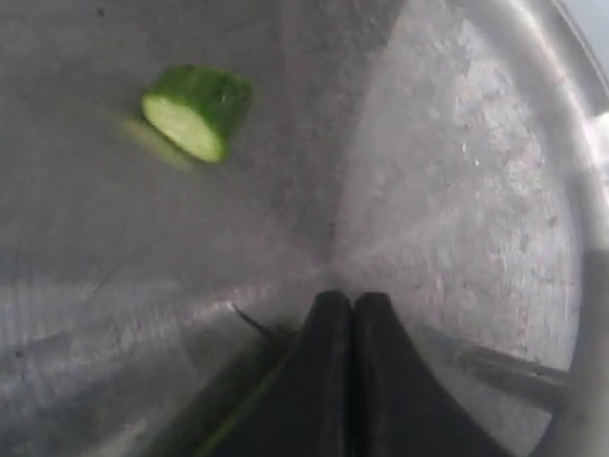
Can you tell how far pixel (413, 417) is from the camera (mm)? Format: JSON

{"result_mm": 80}

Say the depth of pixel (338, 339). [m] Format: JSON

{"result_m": 0.099}

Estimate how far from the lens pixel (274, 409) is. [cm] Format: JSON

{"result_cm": 8.3}

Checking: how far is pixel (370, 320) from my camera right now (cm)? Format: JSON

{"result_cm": 10.4}

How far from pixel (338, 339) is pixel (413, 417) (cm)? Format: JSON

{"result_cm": 2.1}

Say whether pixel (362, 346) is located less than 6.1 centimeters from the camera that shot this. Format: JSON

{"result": false}

